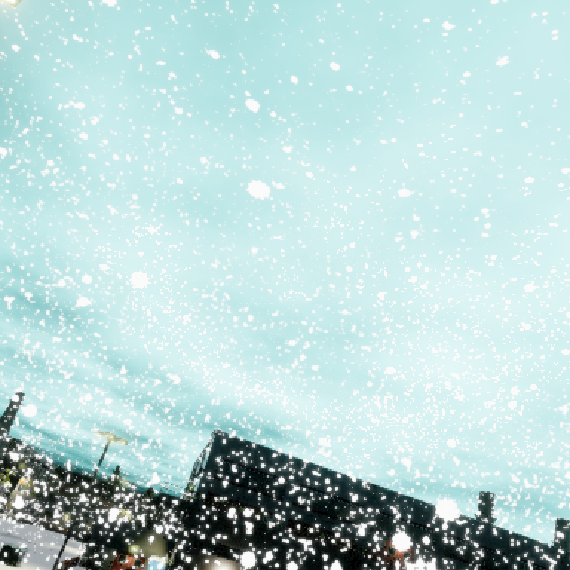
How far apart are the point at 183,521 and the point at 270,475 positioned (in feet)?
37.2

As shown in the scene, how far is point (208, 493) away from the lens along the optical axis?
135 feet

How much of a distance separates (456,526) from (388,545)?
7.95 m

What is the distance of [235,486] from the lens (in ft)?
138

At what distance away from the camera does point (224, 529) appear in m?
40.0

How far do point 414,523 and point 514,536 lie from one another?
11160mm

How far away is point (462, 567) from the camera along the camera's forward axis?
144 feet

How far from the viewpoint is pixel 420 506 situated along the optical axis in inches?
1801

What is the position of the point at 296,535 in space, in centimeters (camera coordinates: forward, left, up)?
(4139, -104, -2336)

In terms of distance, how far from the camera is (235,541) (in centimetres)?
3981

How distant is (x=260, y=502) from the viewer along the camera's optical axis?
42.0 metres

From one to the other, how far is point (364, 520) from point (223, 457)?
14939 mm

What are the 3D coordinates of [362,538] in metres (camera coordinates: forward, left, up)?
(42.62, -7.44, -24.26)

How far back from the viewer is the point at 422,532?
147 feet

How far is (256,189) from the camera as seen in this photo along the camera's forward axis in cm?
329

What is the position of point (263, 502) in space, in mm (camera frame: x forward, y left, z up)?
(42043, 2012, -20503)
